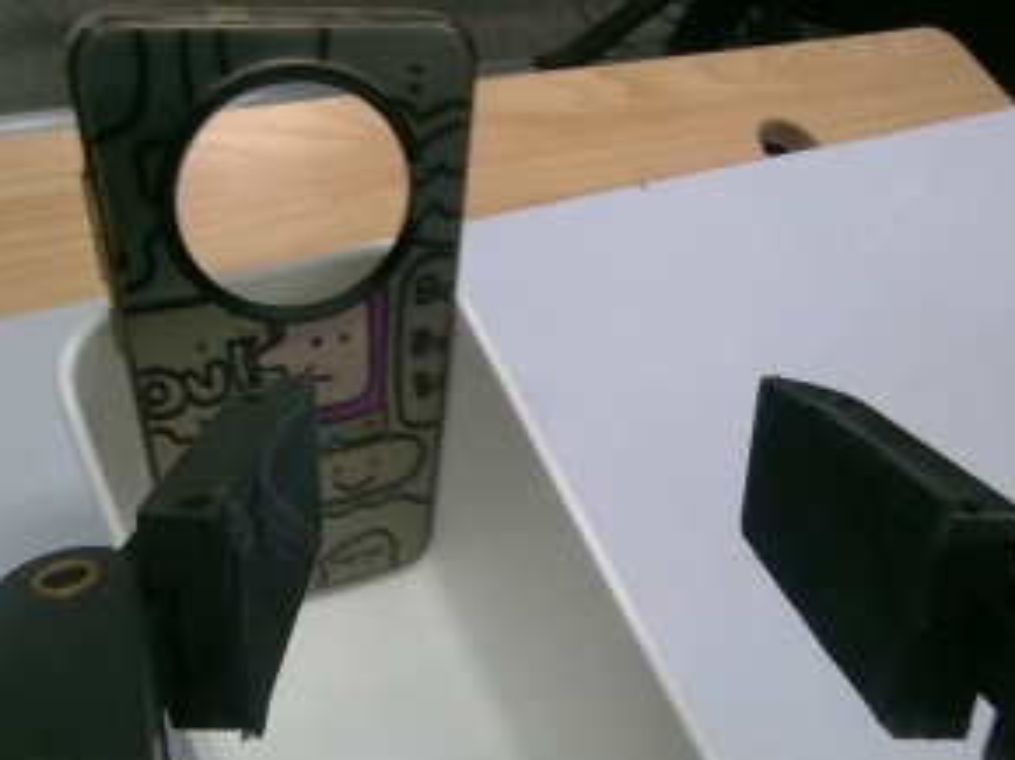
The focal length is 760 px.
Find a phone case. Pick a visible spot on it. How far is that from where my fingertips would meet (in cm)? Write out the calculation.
Where the fingertips would meet: at (527, 463), depth ≈ 11.2 cm
Phone case: at (155, 68), depth ≈ 13.4 cm
Ahead = object depth − fingertip depth = 13.4 − 11.2 = 2.2 cm
Right of the fingertips ≈ -6.4 cm
Down from the fingertips ≈ -6.9 cm
Straight-line distance = √(ahead² + right² + down²) = √(2.2² + (-6.4)² + (-6.9)²) = 9.7 cm
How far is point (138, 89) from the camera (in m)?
0.135
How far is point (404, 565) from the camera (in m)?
0.252
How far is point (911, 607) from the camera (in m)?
0.075
